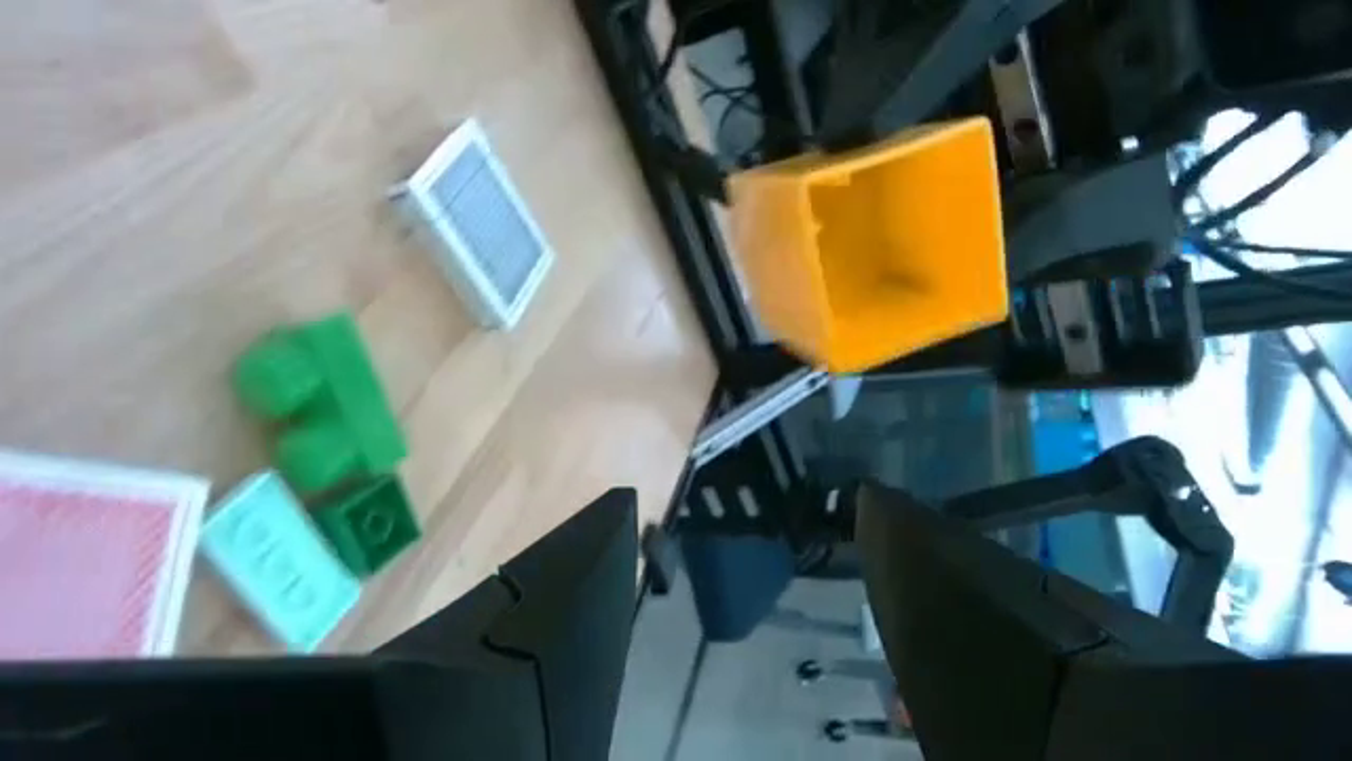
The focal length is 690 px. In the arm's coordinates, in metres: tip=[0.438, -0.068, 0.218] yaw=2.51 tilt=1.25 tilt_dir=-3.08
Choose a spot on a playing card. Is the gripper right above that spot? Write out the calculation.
Playing card: pixel (100, 521)
Spot straight below the gripper: (59, 547)
Offset right in the image: about 0.008 m
Offset up in the image: about 0.008 m
Image right, in the arm's axes = (cos(yaw), sin(yaw)) = (cos(2.51), sin(2.51)) = (-0.807, 0.590)
Image up, in the arm's axes = (-sin(yaw), cos(yaw)) = (-0.590, -0.807)
Move = offset right * image right + offset up * image up = 0.008 * (-0.807, 0.590) + 0.008 * (-0.590, -0.807) = (-0.011, -0.002) m
Goal = tip + move = (0.438, -0.068) + (-0.011, -0.002) = (0.427, -0.070) m
Distance to move = sqrt((-0.011)^2 + (-0.002)^2) = 0.011 m
Lined up (within 0.02 m)? 0.011 < 0.02, so yes
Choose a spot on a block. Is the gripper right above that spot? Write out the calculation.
Block: pixel (265, 548)
Spot straight below the gripper: (59, 547)
Offset right in the image: about 0.060 m
Offset up in the image: about 0.004 m
Image right, in the arm's axes = (cos(yaw), sin(yaw)) = (cos(2.51), sin(2.51)) = (-0.807, 0.590)
Image up, in the arm's axes = (-sin(yaw), cos(yaw)) = (-0.590, -0.807)
Move = offset right * image right + offset up * image up = 0.060 * (-0.807, 0.590) + 0.004 * (-0.590, -0.807) = (-0.051, 0.032) m
Goal = tip + move = (0.438, -0.068) + (-0.051, 0.032) = (0.387, -0.036) m
Distance to move = sqrt((-0.051)^2 + 0.032^2) = 0.060 m
Lined up (within 0.02 m)? 0.060 >= 0.02, so no
